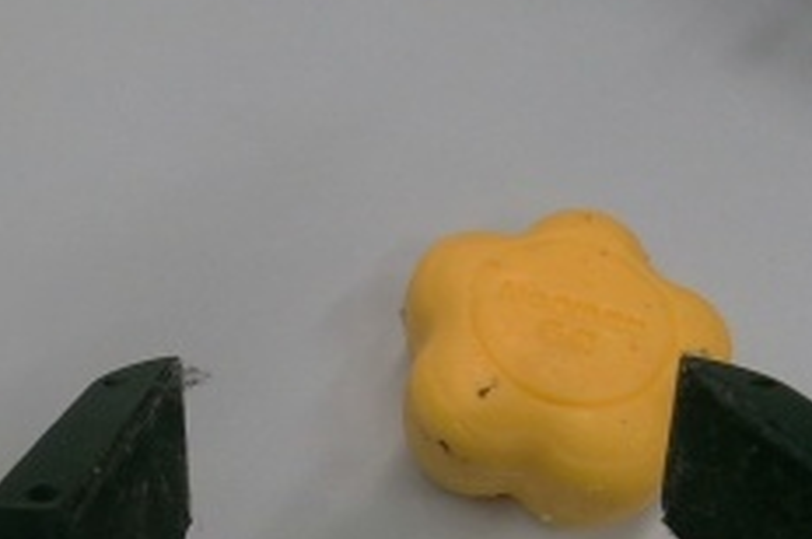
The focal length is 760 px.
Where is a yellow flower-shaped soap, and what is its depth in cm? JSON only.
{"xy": [554, 330], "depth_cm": 14.1}
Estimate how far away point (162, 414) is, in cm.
8.9
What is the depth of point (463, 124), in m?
0.217
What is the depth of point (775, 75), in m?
0.229
